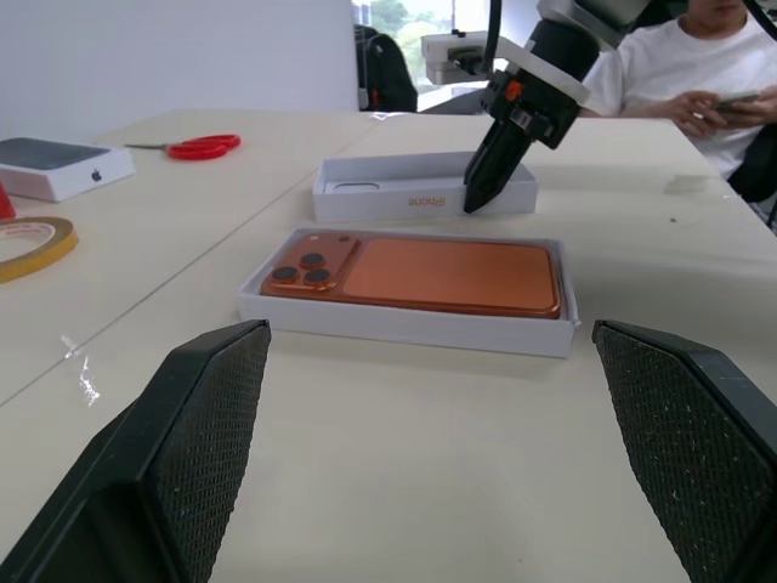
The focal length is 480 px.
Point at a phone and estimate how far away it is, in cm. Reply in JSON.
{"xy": [355, 276], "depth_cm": 26.5}
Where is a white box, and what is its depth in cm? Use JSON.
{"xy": [536, 337], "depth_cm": 22.8}
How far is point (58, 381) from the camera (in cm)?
22.8
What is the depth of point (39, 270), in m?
0.331
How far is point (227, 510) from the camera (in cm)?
7.7
